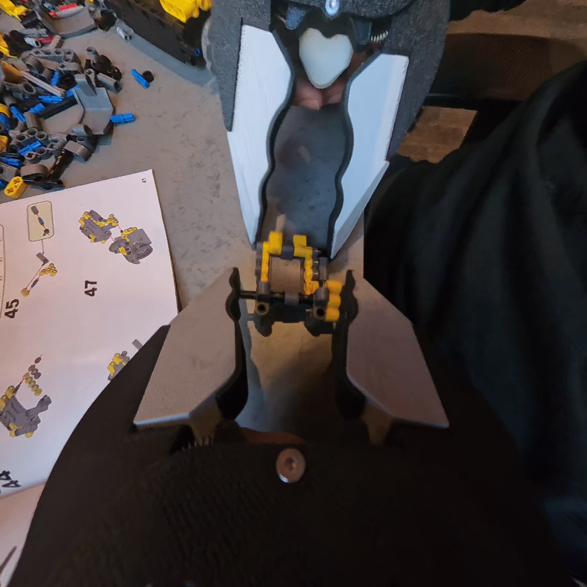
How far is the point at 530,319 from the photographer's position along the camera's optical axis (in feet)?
0.376

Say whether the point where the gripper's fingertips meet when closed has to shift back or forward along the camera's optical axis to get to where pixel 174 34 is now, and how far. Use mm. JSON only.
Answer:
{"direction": "forward", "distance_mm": 29}

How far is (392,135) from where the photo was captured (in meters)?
0.122

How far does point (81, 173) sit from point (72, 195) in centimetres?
1.9

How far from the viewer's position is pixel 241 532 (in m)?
0.041

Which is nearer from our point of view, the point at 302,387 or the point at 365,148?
the point at 365,148

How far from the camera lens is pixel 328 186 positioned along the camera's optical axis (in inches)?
7.26

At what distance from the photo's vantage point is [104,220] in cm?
17.0

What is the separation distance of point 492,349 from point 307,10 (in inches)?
6.98

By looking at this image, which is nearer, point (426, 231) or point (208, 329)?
point (208, 329)

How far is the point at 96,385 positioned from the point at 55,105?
216 mm

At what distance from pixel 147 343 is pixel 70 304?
0.110 metres

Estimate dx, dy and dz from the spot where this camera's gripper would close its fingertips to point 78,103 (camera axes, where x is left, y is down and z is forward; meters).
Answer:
(0.171, -0.136, 0.044)

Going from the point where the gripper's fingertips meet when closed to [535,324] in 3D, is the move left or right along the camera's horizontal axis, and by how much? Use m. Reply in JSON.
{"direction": "right", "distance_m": 0.111}

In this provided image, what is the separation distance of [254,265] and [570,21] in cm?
221.5

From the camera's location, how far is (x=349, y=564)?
3.8 centimetres

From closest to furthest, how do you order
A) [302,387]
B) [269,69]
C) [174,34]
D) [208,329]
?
[208,329] < [269,69] < [302,387] < [174,34]

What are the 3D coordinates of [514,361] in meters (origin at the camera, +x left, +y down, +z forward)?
(-0.106, 0.033, 0.118)

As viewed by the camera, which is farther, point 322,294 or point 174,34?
point 174,34

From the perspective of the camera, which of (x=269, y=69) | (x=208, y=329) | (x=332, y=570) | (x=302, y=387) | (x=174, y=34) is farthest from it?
(x=174, y=34)

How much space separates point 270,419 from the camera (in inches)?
5.63

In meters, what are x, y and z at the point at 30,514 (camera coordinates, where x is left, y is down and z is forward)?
(0.126, 0.106, 0.118)

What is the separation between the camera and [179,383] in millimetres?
70

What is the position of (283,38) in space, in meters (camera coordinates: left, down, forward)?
(0.005, -0.130, 0.125)

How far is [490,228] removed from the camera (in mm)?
135

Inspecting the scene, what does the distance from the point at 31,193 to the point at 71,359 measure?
0.425ft

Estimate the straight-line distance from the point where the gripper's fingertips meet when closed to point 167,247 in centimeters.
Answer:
8.7
